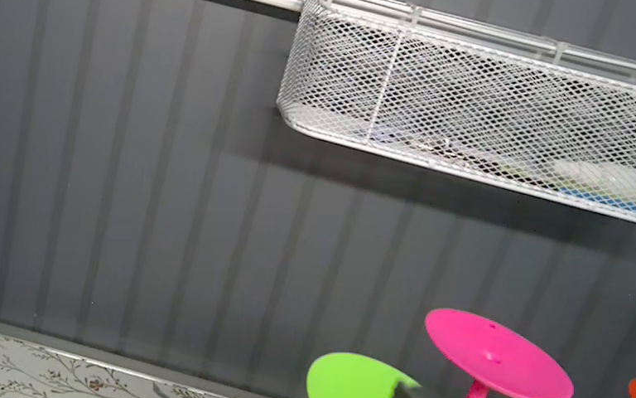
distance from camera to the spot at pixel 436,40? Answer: 505 millimeters
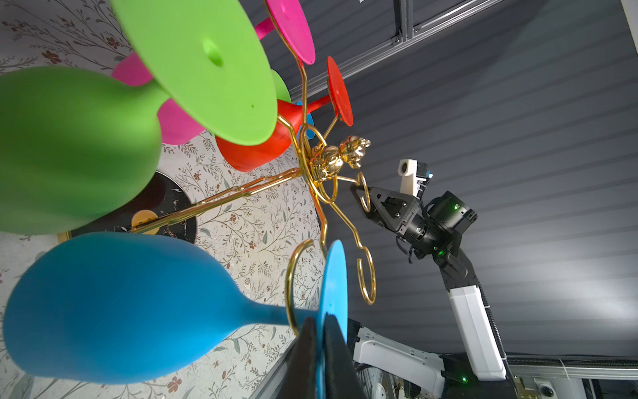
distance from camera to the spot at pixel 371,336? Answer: 555 millimeters
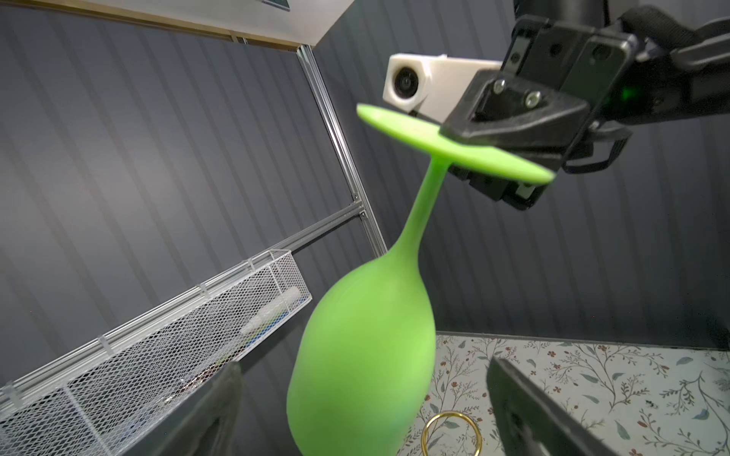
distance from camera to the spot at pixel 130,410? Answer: 315 millimeters
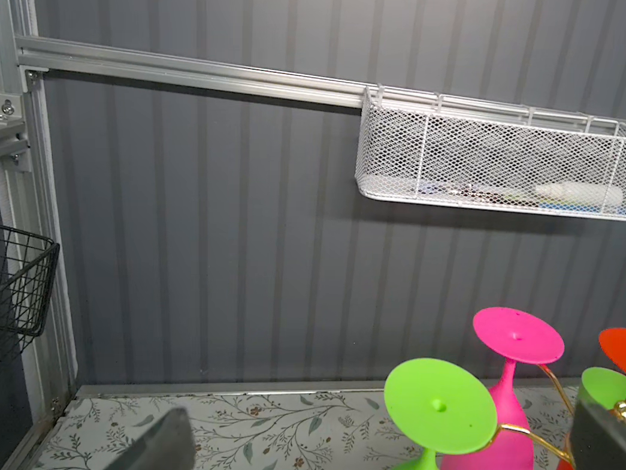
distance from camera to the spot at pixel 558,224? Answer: 636 millimeters
